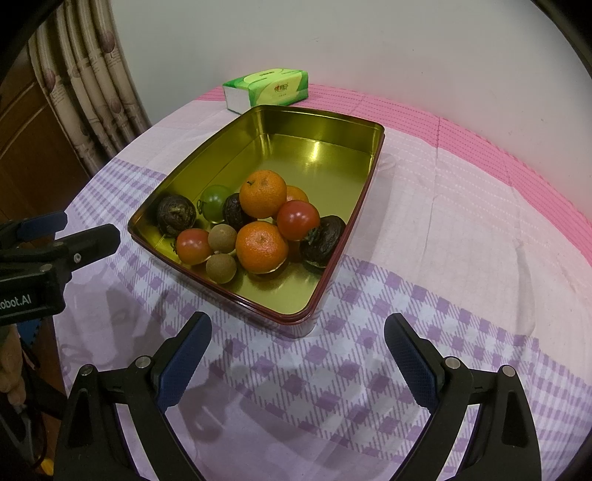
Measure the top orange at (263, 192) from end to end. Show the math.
Real span ≈ 3.8 cm
Opposite edges: (247, 214), (278, 174)
Apparent span = √((278 - 247)² + (214 - 174)²) = 51 px
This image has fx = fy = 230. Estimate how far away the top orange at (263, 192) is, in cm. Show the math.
Distance from the camera = focal length × real span / apparent span = 230 × 3.8 / 51 = 17.1 cm
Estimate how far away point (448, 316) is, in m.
0.152
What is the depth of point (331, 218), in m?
0.170
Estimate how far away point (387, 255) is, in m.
0.187
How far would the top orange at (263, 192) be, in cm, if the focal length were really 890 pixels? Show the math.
Distance from the camera = focal length × real span / apparent span = 890 × 3.8 / 51 = 66.3 cm
